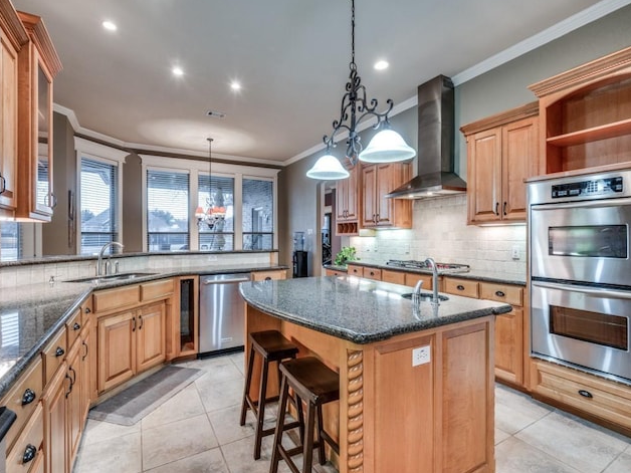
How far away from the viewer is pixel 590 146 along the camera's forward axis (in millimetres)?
2688

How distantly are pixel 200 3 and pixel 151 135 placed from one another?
386 centimetres

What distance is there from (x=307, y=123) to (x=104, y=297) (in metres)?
3.82

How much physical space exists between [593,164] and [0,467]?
3.70 meters

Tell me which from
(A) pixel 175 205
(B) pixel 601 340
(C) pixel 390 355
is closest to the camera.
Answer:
(C) pixel 390 355

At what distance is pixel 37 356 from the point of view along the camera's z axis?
3.83 ft

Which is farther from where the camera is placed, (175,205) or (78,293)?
(175,205)

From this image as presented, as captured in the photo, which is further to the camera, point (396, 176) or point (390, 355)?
point (396, 176)

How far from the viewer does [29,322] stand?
1.43m

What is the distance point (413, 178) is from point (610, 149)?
187 centimetres

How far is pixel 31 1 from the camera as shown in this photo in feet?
8.27

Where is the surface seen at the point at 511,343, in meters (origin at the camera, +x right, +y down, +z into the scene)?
(1.65, 0.91, 2.78)

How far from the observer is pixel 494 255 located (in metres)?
3.42

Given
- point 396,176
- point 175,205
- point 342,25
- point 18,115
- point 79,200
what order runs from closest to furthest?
point 18,115 → point 342,25 → point 396,176 → point 79,200 → point 175,205

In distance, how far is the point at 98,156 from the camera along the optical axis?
5.74 meters

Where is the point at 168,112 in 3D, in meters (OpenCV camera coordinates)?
(-2.13, -1.79, 4.75)

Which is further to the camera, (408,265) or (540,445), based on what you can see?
(408,265)

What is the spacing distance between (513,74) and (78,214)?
621 centimetres

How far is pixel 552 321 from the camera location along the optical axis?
8.17 feet

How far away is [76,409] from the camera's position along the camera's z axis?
6.29 feet

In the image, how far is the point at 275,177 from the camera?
7850 millimetres

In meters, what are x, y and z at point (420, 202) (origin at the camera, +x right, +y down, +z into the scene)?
(1.36, -0.44, 4.28)

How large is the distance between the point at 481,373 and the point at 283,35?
9.94 ft
